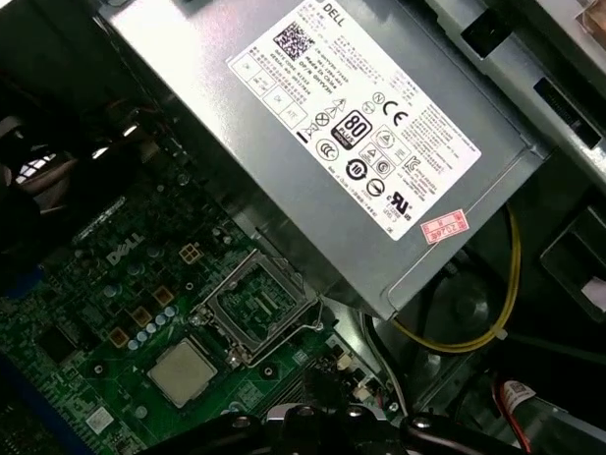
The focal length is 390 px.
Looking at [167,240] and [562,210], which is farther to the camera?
[167,240]

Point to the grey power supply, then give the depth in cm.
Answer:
(319, 138), 12.3 cm

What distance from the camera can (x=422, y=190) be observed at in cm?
12.5

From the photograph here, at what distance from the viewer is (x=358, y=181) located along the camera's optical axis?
4.84 inches

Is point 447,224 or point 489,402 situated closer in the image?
point 447,224

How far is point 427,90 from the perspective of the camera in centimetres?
12.9

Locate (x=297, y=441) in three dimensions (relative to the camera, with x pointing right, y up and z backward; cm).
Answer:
(-0.1, -5.2, -9.4)

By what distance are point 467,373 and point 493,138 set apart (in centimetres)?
19.7

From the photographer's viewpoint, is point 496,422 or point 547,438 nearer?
point 547,438

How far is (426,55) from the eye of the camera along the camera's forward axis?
13.0 centimetres

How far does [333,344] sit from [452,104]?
0.17 m

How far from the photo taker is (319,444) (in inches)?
3.65

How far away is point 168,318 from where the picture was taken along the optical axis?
0.801 ft

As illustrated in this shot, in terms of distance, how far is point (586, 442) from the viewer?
0.572ft

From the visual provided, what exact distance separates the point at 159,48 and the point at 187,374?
0.19m

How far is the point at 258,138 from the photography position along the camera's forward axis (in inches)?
4.78

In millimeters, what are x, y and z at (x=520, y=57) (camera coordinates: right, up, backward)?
(69, 54, -123)

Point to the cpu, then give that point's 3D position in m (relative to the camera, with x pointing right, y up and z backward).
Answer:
(183, 371), at (-0.074, -0.090, -0.239)

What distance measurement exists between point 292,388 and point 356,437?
161 mm
